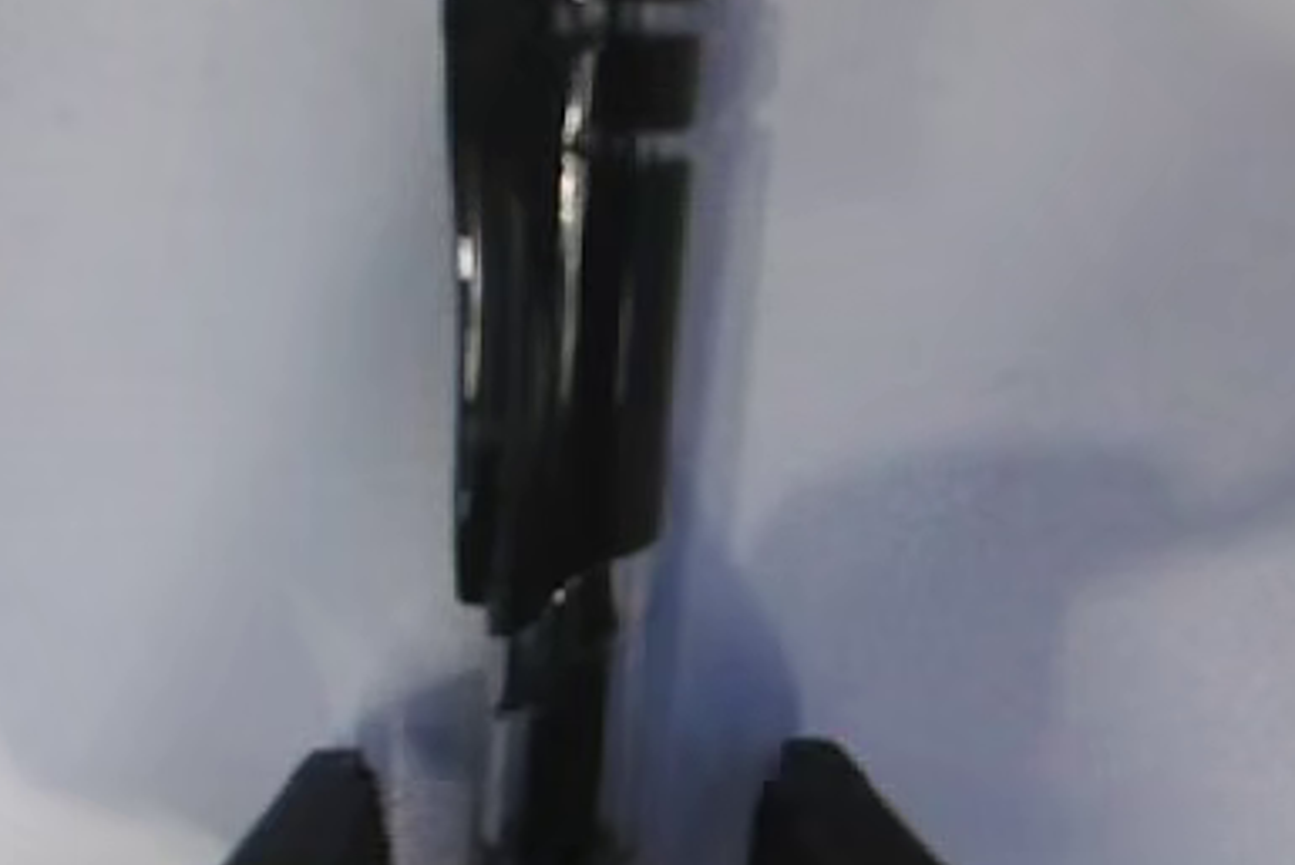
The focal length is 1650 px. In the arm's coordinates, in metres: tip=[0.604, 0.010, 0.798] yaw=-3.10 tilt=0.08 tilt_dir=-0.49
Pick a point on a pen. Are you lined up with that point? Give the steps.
Pen: at (560, 479)
Where the gripper would land: (556, 794)
Offset right in the image ≈ 0.000 m
Offset up in the image ≈ 0.026 m
Image right, in the arm's axes = (cos(yaw), sin(yaw)) = (cos(-3.10), sin(-3.10)) = (-0.999, -0.042)
Image up, in the arm's axes = (-sin(yaw), cos(yaw)) = (0.042, -0.999)
Move = offset right × image right + offset up × image up = 0.000 × (-0.999, -0.042) + 0.026 × (0.042, -0.999) = (0.001, -0.026) m
Goal = tip + move = (0.604, 0.010) + (0.001, -0.026) = (0.605, -0.016) m
Length of the move = √(0.001² + (-0.026)²) = 0.026 m
Lined up (within 0.02 m)? 0.026 ≥ 0.02, so no
